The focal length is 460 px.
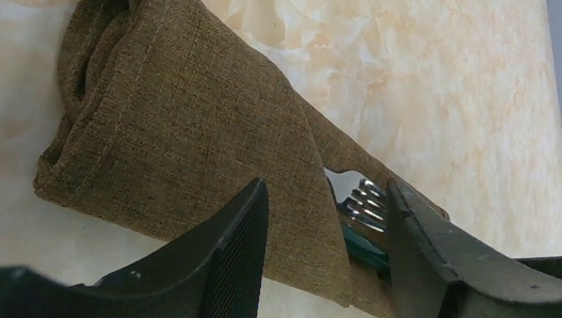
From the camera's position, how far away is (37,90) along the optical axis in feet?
0.50

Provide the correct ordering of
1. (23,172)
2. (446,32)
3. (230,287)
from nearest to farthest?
(230,287), (23,172), (446,32)

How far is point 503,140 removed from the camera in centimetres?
48.2

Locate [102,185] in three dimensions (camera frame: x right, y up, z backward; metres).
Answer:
(-0.054, -0.008, -0.147)

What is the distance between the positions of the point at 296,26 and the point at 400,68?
11.0 cm

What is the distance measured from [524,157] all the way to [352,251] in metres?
0.40

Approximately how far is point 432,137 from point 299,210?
0.20 m

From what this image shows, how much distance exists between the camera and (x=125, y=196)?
0.499ft

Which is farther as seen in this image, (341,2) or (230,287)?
(341,2)

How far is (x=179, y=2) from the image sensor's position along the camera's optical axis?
0.16 meters

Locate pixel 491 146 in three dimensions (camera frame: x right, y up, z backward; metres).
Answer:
(0.215, 0.012, -0.450)

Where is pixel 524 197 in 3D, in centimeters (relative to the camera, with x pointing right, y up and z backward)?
(29.0, -4.7, -52.5)

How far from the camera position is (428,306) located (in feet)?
0.27

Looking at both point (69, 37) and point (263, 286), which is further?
point (263, 286)

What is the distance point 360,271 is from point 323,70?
111mm

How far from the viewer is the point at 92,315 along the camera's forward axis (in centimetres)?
4.6

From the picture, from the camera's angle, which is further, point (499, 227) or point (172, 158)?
point (499, 227)

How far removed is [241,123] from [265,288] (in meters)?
0.08

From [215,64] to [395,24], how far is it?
0.19 metres

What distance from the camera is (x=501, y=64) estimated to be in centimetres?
48.9

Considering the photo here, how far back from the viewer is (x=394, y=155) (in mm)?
310

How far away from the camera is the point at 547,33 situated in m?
0.66

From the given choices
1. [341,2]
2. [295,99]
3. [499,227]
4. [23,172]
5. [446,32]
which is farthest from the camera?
[499,227]
